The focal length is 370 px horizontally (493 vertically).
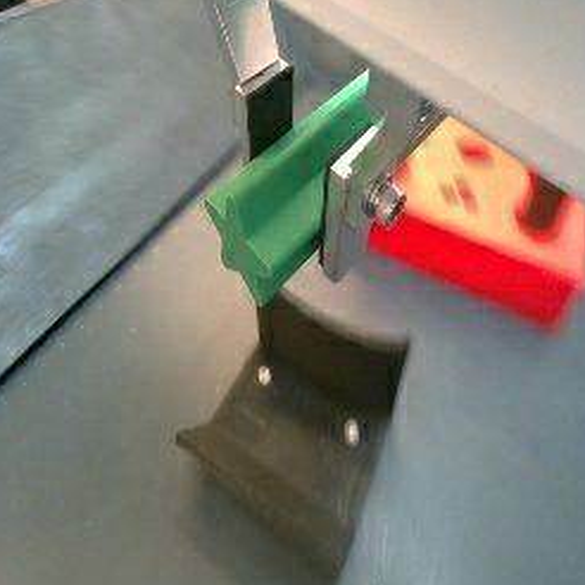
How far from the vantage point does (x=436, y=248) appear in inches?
13.97

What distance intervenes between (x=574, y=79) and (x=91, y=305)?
0.383 m

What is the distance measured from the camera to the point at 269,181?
134 millimetres

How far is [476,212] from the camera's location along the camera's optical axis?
1.140ft

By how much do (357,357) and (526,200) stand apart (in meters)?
0.200

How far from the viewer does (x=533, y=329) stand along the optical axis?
337mm

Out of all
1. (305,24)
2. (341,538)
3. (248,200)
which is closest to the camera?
(248,200)

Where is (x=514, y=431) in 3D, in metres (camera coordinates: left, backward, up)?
(-0.169, -0.284, -0.080)

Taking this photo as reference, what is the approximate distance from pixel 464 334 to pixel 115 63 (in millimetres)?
431

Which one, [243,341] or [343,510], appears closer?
[343,510]

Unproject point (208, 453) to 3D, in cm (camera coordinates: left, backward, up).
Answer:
(5.5, -23.8, -7.8)

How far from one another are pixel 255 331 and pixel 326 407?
88 mm

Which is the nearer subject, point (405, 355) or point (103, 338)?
point (405, 355)

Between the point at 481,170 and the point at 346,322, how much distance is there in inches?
7.58

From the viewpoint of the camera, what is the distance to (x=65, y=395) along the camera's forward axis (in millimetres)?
301

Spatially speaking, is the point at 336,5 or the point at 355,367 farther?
the point at 355,367

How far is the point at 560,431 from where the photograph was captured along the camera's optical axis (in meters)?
0.284

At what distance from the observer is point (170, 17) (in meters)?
0.474

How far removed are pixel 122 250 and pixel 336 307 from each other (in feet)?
0.734

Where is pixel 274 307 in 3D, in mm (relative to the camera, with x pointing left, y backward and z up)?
(14, -288, -9)

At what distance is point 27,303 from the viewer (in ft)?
1.058

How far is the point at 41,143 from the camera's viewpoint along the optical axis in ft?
1.162

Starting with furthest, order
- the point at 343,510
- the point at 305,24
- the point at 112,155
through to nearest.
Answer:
the point at 305,24 > the point at 112,155 > the point at 343,510
